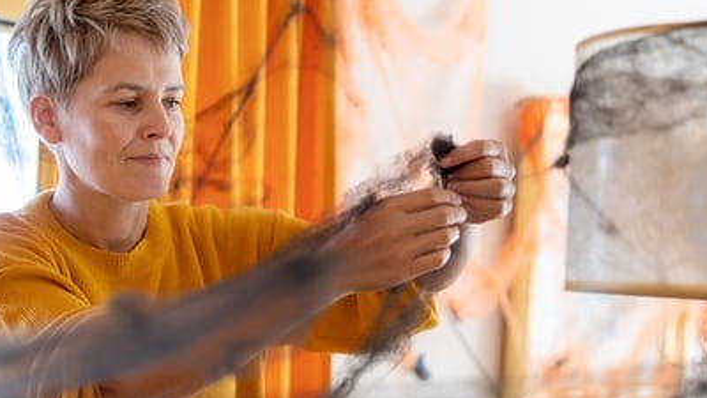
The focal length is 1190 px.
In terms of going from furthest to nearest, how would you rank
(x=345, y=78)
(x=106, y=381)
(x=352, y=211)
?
(x=345, y=78), (x=352, y=211), (x=106, y=381)

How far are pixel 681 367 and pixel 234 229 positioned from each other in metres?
1.81

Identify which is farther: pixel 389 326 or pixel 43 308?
pixel 389 326

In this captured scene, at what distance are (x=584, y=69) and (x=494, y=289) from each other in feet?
5.48

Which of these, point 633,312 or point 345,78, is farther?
point 633,312

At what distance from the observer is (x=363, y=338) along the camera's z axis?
123 cm

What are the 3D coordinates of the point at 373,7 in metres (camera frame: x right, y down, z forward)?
(0.04, -0.40, 2.53)

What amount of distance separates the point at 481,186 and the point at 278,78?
47.5 inches

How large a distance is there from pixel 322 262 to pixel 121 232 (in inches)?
18.8

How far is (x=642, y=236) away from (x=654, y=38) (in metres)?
0.20

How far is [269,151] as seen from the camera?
2.25m

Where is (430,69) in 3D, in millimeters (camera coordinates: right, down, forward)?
(175, -292, 2708)

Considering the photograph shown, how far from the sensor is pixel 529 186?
9.85 feet

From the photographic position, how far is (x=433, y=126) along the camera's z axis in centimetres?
274

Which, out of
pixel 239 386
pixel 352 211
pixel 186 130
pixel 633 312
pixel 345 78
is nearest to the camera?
pixel 352 211

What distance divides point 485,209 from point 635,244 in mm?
184

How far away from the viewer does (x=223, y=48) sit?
2148 mm

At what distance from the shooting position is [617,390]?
2.97 meters

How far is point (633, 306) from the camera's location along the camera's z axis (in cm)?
328

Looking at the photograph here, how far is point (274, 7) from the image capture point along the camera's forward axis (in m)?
2.29

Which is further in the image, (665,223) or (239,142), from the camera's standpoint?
(239,142)

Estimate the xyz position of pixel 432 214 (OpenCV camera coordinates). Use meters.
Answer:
(0.06, 0.01, 0.96)

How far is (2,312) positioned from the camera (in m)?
0.99
